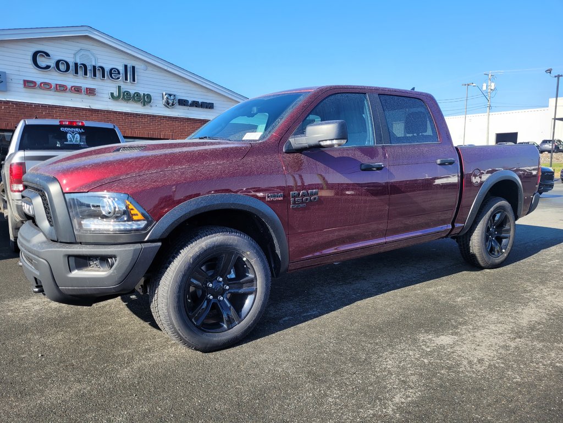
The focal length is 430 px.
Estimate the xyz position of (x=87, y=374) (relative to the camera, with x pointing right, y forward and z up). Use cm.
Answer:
(-118, 259, -98)

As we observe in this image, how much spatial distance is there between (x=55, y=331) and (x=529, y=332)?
355 cm

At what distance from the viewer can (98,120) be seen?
1357cm

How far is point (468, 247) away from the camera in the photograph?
4.77 meters

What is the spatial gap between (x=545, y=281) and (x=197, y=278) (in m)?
3.71

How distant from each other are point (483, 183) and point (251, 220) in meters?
2.81

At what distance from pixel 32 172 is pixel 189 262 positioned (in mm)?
1327

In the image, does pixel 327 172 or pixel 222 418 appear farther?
pixel 327 172

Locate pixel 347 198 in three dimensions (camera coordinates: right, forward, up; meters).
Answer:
(0.53, 3.44, 0.11)

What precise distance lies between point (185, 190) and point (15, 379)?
1.49m

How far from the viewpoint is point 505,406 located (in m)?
2.27

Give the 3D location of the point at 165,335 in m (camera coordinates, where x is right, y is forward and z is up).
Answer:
(-0.86, 3.15, -0.91)

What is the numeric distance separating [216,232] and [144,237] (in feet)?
1.63

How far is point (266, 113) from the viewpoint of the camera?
3.62 meters

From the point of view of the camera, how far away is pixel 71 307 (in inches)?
145

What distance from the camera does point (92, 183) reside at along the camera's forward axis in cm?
250

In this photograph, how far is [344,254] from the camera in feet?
11.7

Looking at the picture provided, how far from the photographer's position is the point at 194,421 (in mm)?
2145

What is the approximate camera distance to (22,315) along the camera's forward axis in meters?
3.51

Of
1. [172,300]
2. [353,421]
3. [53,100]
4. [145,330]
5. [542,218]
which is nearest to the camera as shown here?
[353,421]

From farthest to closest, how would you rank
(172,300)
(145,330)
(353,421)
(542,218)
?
(542,218), (145,330), (172,300), (353,421)

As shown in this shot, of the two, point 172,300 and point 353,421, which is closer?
point 353,421
